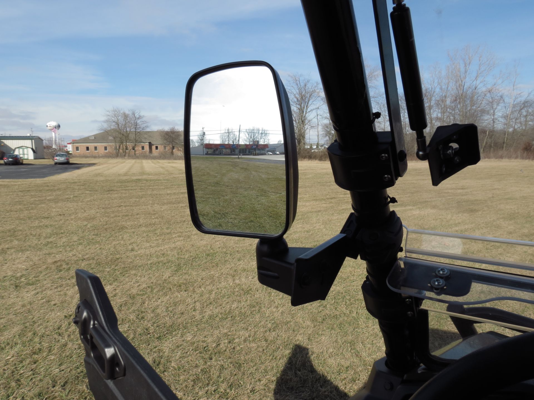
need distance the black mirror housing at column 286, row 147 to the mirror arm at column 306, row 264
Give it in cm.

17.9cm

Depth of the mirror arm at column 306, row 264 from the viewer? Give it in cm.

64.7cm

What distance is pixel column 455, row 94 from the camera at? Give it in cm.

61.0cm

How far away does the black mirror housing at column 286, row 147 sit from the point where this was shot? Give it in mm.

684mm

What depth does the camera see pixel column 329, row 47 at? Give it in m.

0.537m

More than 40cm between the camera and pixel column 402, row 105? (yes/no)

Yes

